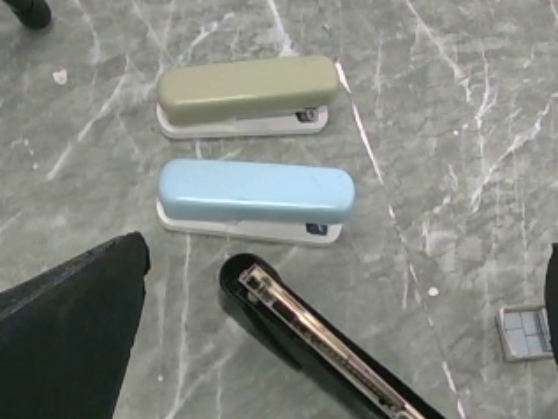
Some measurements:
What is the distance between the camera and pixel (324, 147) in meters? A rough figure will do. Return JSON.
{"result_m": 0.44}
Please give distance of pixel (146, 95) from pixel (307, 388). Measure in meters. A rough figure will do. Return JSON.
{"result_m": 0.20}
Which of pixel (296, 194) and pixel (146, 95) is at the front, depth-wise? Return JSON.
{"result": "pixel (296, 194)"}
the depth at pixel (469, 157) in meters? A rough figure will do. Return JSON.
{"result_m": 0.46}
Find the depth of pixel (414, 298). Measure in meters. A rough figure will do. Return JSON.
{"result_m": 0.41}
